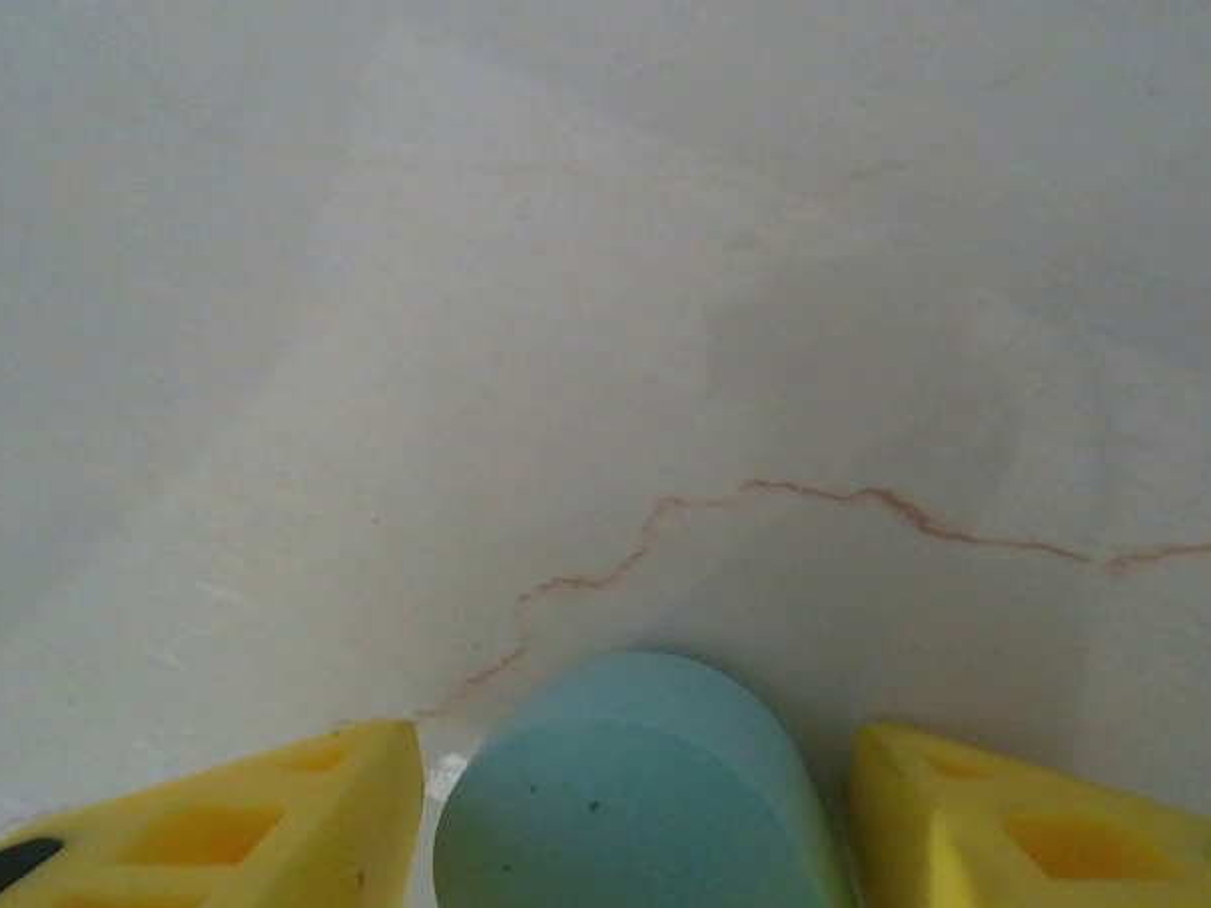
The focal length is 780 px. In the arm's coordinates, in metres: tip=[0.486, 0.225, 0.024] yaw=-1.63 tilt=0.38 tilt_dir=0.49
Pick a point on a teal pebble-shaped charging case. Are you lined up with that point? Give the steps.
Teal pebble-shaped charging case: pixel (637, 829)
Spot straight below the gripper: (633, 760)
Gap right in the image ≈ 0.006 m
Gap up in the image ≈ 0.005 m (as if seen from straight overhead; perspective puts the point's pixel below the landing spot)
Image right, in the arm's axes = (cos(yaw), sin(yaw)) = (cos(-1.63), sin(-1.63)) = (-0.059, -0.998)
Image up, in the arm's axes = (-sin(yaw), cos(yaw)) = (0.998, -0.059)
Move = gap right · image right + gap up · image up = 0.006 · (-0.059, -0.998) + 0.005 · (0.998, -0.059) = (0.005, -0.006) m
New position = tip + move = (0.486, 0.225) + (0.005, -0.006) = (0.491, 0.219) m
Distance to move = √(0.005² + (-0.006)²) = 0.008 m
Lined up (within 0.02 m)? 0.008 < 0.02, so yes
